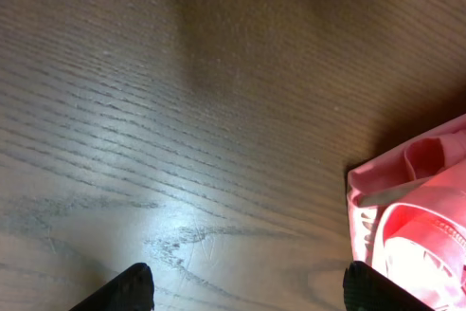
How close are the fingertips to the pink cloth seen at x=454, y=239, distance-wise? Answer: Approximately 118 millimetres
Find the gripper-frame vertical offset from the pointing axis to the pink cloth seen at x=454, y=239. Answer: Down 26 millimetres
